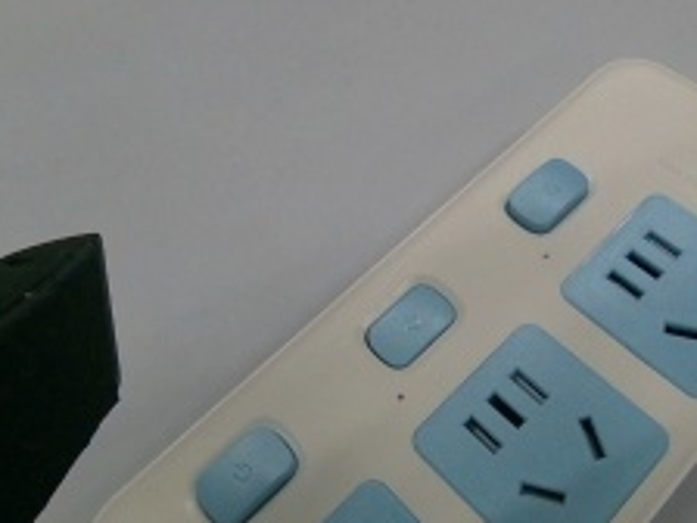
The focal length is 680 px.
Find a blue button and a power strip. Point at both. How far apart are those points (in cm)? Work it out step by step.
Blue button: pixel (549, 194), depth ≈ 14.4 cm
Power strip: pixel (430, 474), depth ≈ 12.0 cm
Offset across the image ≈ 5.8 cm
Depth offset = 14.4 - 12.0 = 2.4 cm
Distance = √(offset across the image² + depth offset²) = √(5.8² + 2.4²) = 6.3 cm
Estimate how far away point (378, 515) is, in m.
0.117
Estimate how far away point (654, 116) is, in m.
0.154
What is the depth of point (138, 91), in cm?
21.5
